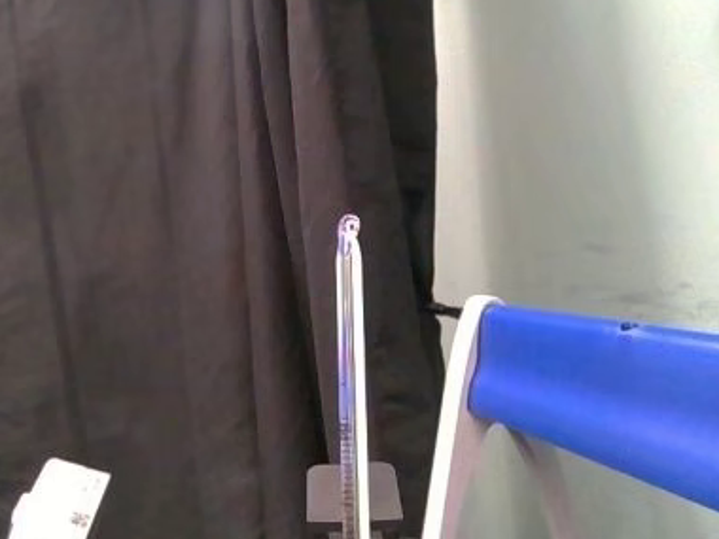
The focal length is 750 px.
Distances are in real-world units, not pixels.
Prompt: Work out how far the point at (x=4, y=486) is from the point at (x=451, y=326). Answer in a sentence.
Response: I get 750 mm.

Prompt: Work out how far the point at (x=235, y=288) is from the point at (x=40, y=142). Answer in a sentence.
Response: I get 371 mm.

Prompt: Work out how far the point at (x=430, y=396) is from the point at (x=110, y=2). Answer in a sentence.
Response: I get 747 mm.

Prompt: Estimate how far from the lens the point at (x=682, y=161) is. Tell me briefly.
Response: Estimated at 833 mm.

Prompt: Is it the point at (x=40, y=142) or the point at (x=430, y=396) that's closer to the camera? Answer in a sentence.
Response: It's the point at (x=430, y=396).

